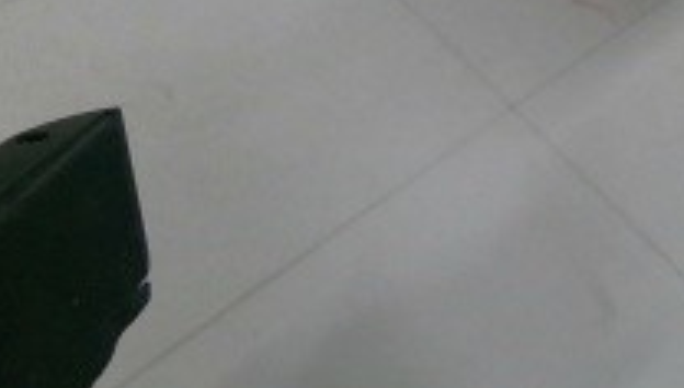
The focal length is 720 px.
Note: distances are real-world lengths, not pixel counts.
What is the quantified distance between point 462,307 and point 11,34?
11.9 centimetres

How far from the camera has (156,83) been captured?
6.63 inches

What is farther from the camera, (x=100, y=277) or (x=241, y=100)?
(x=241, y=100)

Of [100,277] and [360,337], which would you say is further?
[360,337]

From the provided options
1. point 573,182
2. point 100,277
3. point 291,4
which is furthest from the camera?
point 291,4

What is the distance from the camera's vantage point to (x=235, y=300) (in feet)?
0.472

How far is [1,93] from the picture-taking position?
0.167 m

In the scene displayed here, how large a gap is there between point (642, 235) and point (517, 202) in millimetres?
29

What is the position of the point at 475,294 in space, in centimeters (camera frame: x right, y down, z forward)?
(2.8, 2.1, 14.4)

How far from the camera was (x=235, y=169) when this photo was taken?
158mm

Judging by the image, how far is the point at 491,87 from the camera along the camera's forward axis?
0.169m

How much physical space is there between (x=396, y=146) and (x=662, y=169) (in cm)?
6.3

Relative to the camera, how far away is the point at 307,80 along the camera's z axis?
0.169 meters

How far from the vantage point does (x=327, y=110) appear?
166 mm

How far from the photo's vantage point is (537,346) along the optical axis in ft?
0.455

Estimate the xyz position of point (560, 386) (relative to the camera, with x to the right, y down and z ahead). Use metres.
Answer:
(0.043, 0.038, 0.135)

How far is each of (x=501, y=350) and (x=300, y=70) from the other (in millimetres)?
79

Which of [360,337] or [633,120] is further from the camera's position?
[633,120]

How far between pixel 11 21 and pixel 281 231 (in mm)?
82

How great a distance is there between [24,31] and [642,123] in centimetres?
14.6

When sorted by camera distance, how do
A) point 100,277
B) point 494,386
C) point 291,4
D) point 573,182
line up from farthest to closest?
point 291,4
point 573,182
point 494,386
point 100,277

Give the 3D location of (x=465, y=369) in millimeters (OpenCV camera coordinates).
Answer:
(24, 34, 137)

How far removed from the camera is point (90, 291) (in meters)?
0.080
